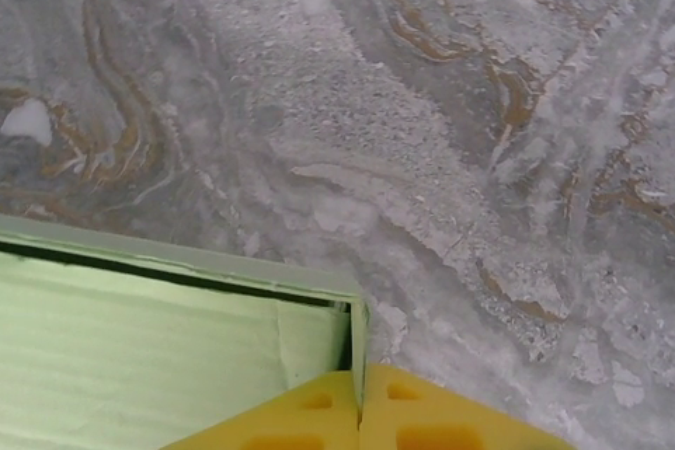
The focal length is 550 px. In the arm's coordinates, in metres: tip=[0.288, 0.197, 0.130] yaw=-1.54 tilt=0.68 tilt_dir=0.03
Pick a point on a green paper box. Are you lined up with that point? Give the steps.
Green paper box: pixel (65, 351)
Spot straight below the gripper: (357, 356)
Error right in the picture ~ -0.058 m
Error up in the picture ~ 0.008 m
Picture right, in the arm's axes = (cos(yaw), sin(yaw)) = (cos(-1.54), sin(-1.54)) = (0.031, -1.000)
Picture up, in the arm's axes = (-sin(yaw), cos(yaw)) = (1.000, 0.031)
Move = error right * picture right + error up * picture up = -0.058 * (0.031, -1.000) + 0.008 * (1.000, 0.031) = (0.006, 0.058) m
New position = tip + move = (0.288, 0.197) + (0.006, 0.058) = (0.294, 0.255) m
Length of the move = sqrt(0.006**2 + 0.058**2) = 0.058 m
Lined up (within 0.02 m)? 0.058 >= 0.02, so no
